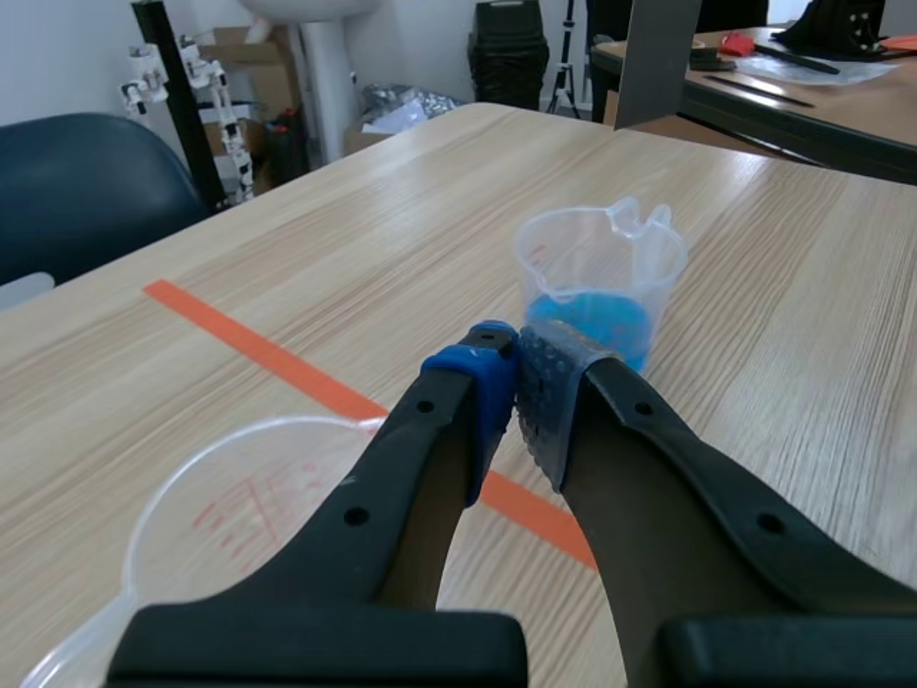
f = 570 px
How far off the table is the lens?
roughly 24.5 cm
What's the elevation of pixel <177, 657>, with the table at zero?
roughly 19.7 cm
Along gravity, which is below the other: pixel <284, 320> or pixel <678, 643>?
pixel <284, 320>
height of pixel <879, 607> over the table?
roughly 18.8 cm
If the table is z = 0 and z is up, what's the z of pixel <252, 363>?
roughly 0.0 cm
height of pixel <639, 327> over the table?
roughly 4.9 cm
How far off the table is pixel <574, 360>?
roughly 17.2 cm
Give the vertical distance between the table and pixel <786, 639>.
roughly 19.6 cm
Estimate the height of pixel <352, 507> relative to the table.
roughly 18.3 cm
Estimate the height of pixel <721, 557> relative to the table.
roughly 18.1 cm
